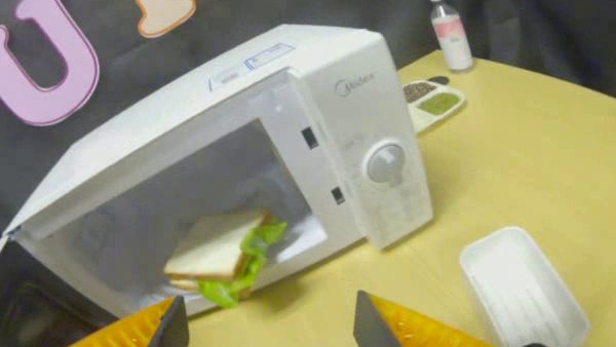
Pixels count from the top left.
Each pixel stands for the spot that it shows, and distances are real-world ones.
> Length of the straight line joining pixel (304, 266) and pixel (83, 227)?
~30.0 centimeters
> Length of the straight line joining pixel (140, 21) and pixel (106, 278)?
~50.6 centimeters
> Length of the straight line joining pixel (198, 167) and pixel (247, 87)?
~36.0 centimeters
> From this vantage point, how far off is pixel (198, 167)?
~57.1 centimeters
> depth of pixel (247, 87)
~25.0 centimeters
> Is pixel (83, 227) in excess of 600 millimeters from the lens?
no
